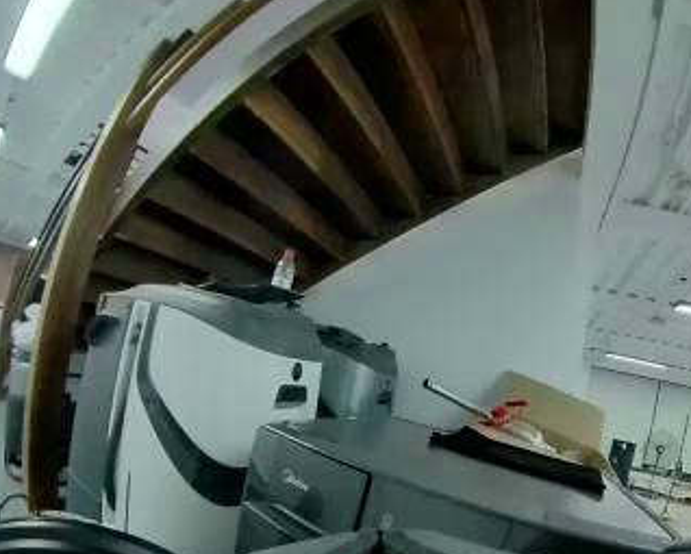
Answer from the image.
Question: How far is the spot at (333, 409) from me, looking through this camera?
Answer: around 51.5 in

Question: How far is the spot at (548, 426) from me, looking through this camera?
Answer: around 50.3 in

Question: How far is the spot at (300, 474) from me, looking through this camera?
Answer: around 14.6 in

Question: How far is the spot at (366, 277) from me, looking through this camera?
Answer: around 81.2 in

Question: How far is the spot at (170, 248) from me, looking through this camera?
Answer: around 63.1 in

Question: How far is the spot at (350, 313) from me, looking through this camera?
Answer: around 80.3 in

